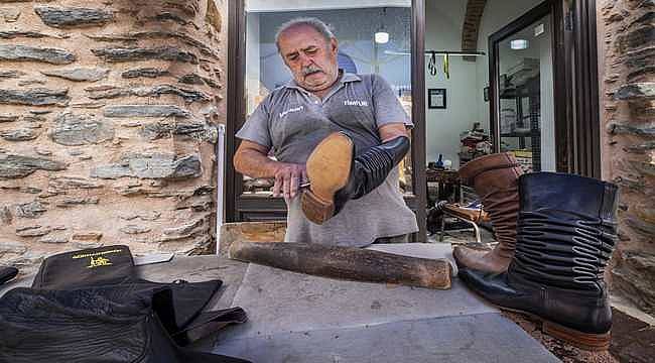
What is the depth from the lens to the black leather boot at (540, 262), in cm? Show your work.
Edges: (564, 173), (565, 339)
Real size across the line of sight ≈ 28.0 cm
Apparent size = √((565 − 564)² + (339 − 173)²) = 166 px
Focal length ≈ 330 px
Depth = focal length × real size / apparent size = 330 × 28.0 / 166 = 55.7 cm
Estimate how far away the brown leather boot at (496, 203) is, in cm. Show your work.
Edges: (492, 153), (484, 272)
Real size across the line of sight ≈ 25.6 cm
Apparent size = √((492 − 484)² + (272 − 153)²) = 119 px
Depth = focal length × real size / apparent size = 330 × 25.6 / 119 = 71.0 cm
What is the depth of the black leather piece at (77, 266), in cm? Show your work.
Edges: (34, 279), (135, 264)
Real size across the line of sight ≈ 25.3 cm
Apparent size = √((135 − 34)² + (279 − 264)²) = 102 px
Depth = focal length × real size / apparent size = 330 × 25.3 / 102 = 81.9 cm
